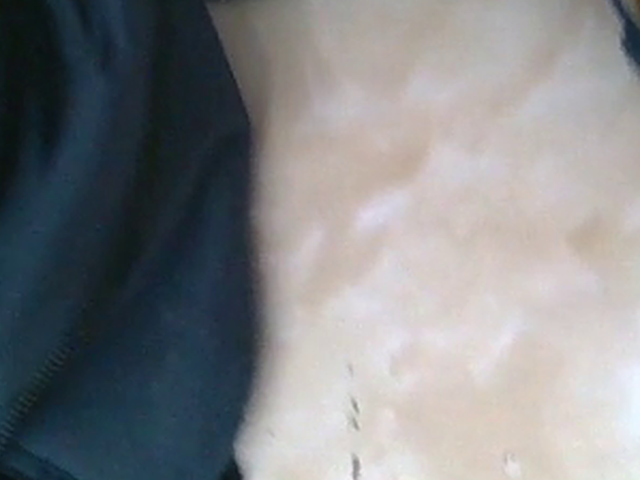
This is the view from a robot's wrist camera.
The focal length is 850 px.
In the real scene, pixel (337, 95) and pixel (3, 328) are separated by 10 cm, point to point.
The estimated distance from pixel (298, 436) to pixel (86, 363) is 6 cm.
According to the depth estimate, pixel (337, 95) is 22 cm from the camera.
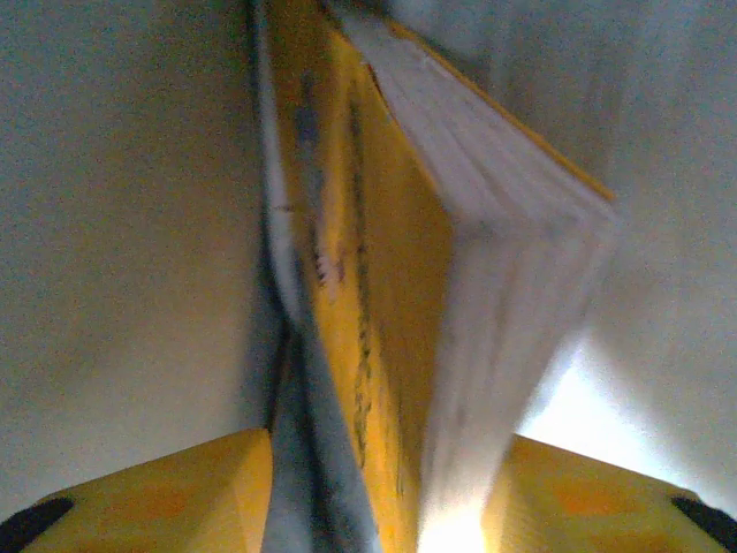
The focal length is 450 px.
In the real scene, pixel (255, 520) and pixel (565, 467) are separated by 5 cm, point to point.
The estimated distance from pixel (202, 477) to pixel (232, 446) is 1 cm.
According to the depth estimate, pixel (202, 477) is 7 cm from the camera.
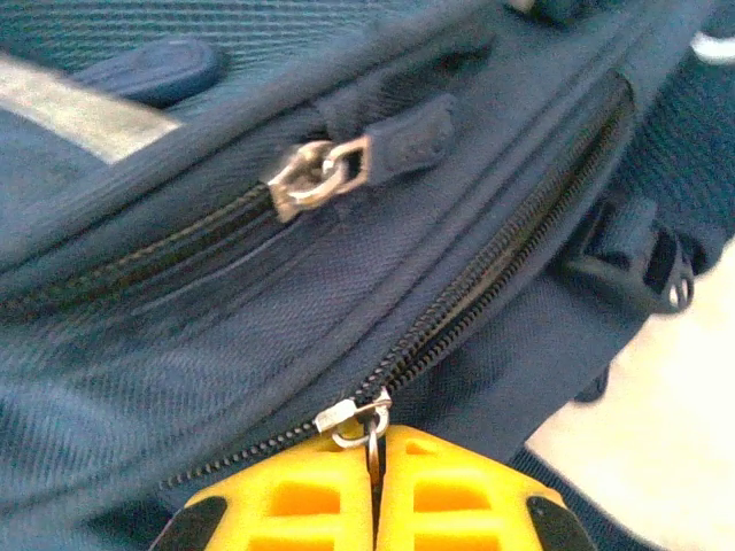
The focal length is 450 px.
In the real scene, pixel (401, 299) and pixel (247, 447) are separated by 4 cm, point to point.
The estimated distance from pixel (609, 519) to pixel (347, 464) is 13 cm.
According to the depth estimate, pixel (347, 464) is 7 cm from the camera.
